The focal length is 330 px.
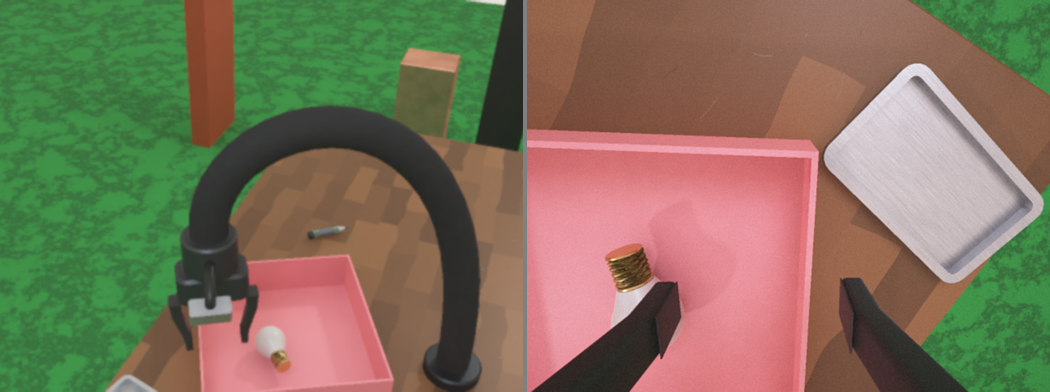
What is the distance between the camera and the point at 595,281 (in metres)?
0.27

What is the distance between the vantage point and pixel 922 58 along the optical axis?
22.9 cm

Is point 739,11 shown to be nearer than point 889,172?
Yes

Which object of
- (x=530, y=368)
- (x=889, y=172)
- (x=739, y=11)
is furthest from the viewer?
(x=530, y=368)

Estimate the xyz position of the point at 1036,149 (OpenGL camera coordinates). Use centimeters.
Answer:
(18.4, 3.4, -24.5)

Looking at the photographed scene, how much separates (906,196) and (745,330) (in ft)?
0.56

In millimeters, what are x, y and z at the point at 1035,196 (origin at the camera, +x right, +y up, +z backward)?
(180, 0, -240)

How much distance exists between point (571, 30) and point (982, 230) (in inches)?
13.01

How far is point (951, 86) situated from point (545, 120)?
11.51 inches

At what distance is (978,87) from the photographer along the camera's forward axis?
9.20 inches

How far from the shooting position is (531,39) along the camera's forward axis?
0.740 feet

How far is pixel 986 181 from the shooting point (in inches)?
9.74

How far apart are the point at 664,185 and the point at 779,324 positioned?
0.483 ft

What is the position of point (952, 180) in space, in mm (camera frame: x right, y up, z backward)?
(123, 12, -247)

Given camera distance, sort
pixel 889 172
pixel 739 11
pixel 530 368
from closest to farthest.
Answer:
pixel 739 11 → pixel 889 172 → pixel 530 368

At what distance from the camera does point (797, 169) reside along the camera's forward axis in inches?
9.64

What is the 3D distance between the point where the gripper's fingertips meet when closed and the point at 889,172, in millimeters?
148

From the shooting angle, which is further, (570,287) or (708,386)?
(708,386)

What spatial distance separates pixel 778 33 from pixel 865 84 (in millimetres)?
70

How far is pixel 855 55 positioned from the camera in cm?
22.8

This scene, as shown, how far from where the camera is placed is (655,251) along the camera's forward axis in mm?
261

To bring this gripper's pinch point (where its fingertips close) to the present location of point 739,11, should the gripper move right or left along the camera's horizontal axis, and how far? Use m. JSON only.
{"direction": "left", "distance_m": 0.021}

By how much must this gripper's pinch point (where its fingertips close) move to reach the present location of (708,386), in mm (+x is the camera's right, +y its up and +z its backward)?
(-59, -125, -149)

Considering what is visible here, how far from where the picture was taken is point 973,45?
0.745 feet

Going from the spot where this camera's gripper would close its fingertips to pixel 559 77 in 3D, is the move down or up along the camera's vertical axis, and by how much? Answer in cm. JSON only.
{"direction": "up", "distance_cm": 12.8}

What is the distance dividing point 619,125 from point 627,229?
0.259ft
